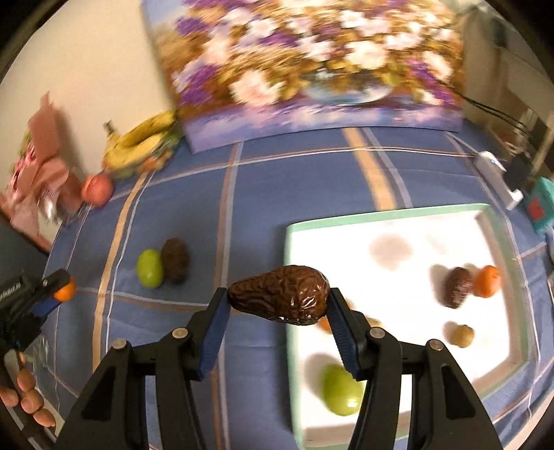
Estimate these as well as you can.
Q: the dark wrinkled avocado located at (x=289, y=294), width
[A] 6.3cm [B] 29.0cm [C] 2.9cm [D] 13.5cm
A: C
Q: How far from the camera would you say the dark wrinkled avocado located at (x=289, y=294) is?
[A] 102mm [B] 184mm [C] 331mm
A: A
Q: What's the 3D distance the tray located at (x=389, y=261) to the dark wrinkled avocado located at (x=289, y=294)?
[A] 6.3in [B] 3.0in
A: A
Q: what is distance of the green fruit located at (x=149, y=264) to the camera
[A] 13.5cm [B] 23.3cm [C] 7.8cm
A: B
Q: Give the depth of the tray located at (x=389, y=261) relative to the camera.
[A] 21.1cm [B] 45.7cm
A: A
